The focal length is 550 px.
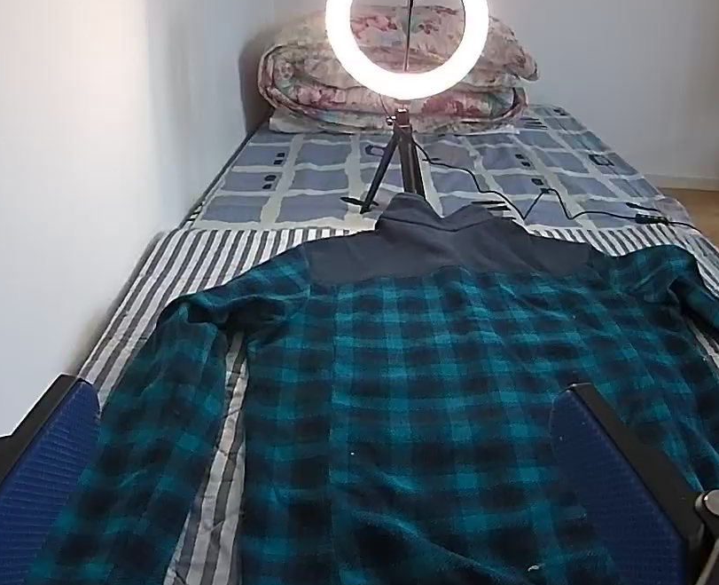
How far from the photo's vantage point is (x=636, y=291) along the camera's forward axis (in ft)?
2.273

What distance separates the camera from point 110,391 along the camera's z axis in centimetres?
54.0

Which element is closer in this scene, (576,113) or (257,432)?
(257,432)

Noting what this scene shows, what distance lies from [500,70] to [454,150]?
0.273 m

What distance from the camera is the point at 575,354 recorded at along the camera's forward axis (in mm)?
598

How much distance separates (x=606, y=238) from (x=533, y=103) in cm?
115.2

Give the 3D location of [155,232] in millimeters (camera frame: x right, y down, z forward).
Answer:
(-326, -93, 835)

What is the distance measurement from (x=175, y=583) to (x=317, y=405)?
0.225 meters

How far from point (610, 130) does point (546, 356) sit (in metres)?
1.657

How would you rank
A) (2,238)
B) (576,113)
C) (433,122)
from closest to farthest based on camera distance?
(2,238)
(433,122)
(576,113)

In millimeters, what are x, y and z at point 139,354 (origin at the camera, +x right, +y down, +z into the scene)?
(-242, 73, 575)

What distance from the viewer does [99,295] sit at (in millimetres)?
653

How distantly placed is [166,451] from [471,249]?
51.9cm

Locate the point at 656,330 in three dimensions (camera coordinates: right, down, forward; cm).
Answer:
(37.8, 5.7, 62.7)

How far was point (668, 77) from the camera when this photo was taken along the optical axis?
1781mm

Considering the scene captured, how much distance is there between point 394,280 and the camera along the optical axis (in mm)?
743

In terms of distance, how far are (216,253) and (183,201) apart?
0.208 metres

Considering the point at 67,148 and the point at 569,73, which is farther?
the point at 569,73

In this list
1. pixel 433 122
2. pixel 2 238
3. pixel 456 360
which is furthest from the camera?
pixel 433 122

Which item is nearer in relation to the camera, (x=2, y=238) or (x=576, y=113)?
(x=2, y=238)

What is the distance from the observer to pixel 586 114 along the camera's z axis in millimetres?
1873

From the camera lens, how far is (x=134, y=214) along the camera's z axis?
2.463 feet

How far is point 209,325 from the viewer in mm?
586
